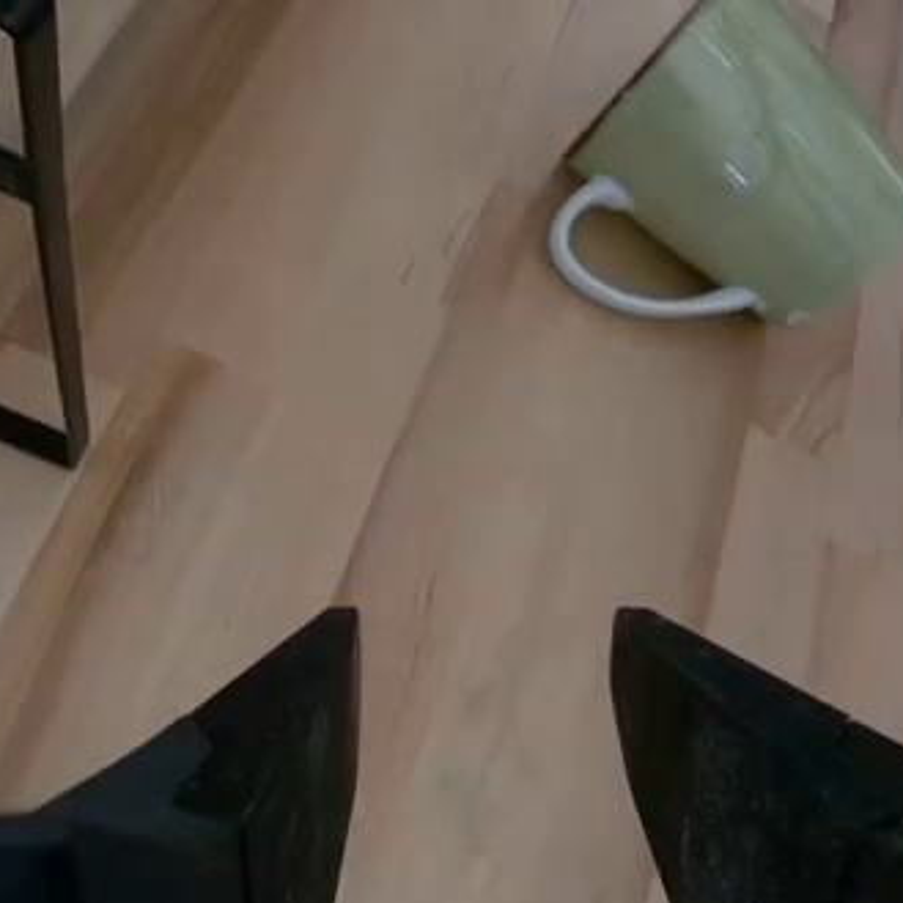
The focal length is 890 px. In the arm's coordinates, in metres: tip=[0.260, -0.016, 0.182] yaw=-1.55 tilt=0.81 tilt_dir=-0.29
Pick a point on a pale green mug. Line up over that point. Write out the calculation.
Pale green mug: at (734, 149)
Going straight down, the gripper lands at: (268, 796)
Gap right in the picture ≈ 0.146 m
Gap up in the picture ≈ 0.225 m
Picture right, in the arm's axes = (cos(yaw), sin(yaw)) = (cos(-1.55), sin(-1.55)) = (0.021, -1.000)
Picture up, in the arm's axes = (-sin(yaw), cos(yaw)) = (1.000, 0.021)
Move = gap right × picture right + gap up × picture up = 0.146 × (0.021, -1.000) + 0.225 × (1.000, 0.021) = (0.228, -0.141) m
New position = tip + move = (0.260, -0.016) + (0.228, -0.141) = (0.488, -0.157) m
Distance to move = √(0.228² + (-0.141)²) = 0.268 m
Lined up to begin with (within 0.02 m)? 0.268 ≥ 0.02, so no
